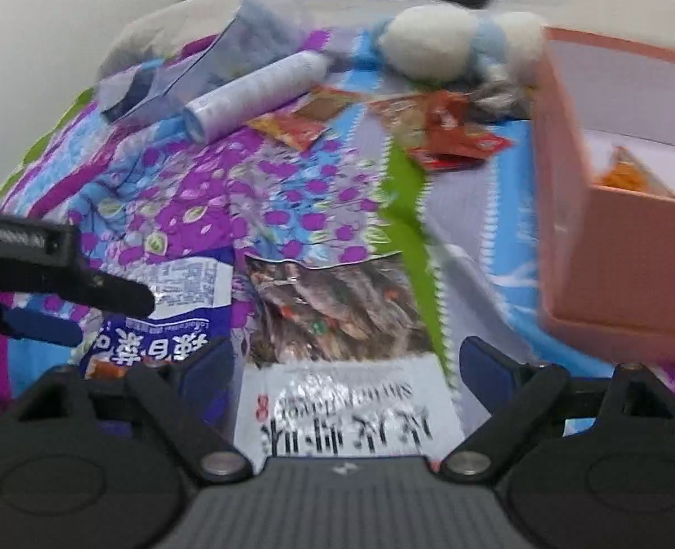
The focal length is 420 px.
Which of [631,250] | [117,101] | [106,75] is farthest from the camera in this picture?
[106,75]

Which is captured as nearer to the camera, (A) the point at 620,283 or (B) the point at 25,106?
(A) the point at 620,283

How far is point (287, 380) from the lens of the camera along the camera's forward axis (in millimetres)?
229

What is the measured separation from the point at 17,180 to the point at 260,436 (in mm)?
604

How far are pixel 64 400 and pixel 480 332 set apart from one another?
23.2 centimetres

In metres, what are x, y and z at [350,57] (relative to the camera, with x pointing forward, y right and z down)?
(0.551, 0.018, -0.314)

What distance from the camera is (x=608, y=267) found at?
17.5cm

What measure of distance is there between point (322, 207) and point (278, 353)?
162 mm

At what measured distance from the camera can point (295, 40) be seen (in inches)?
20.84

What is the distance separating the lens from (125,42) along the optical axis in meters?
0.754

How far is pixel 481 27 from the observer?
0.426m

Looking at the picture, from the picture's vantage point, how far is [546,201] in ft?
0.892

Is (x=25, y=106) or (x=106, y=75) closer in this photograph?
(x=106, y=75)

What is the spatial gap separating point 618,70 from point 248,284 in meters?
0.425

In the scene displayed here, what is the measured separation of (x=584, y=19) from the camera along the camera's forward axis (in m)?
0.524

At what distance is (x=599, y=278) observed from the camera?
182mm

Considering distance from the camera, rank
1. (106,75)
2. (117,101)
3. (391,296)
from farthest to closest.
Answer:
(106,75)
(117,101)
(391,296)

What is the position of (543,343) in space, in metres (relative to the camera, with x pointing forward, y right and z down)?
(0.218, 0.117, 0.041)

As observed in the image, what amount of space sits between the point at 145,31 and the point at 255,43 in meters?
0.474

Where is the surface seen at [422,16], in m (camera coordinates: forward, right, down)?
(0.445, 0.105, -0.321)

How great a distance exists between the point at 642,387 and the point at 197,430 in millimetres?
89

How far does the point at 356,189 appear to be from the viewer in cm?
37.2

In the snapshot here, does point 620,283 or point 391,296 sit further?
point 391,296
